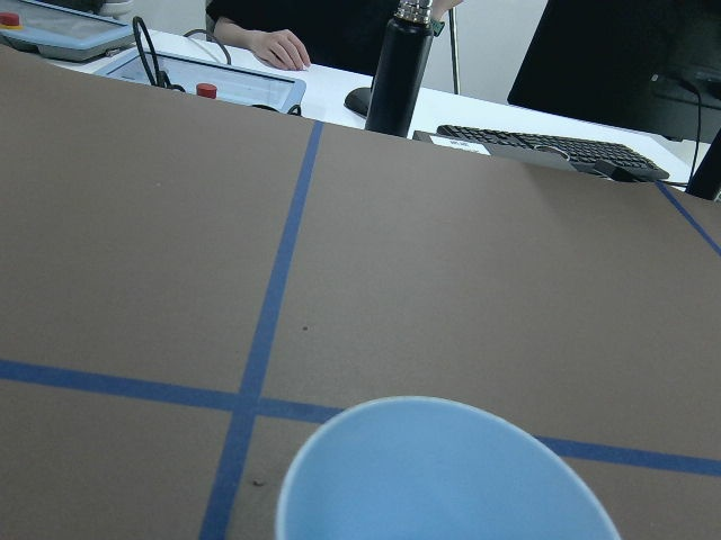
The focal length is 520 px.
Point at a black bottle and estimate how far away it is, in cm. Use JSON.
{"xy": [409, 34], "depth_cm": 73.0}
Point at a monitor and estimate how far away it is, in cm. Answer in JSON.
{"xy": [606, 62], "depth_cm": 64.6}
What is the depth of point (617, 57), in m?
0.644
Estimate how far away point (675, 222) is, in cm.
53.1
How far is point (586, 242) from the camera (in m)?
0.449
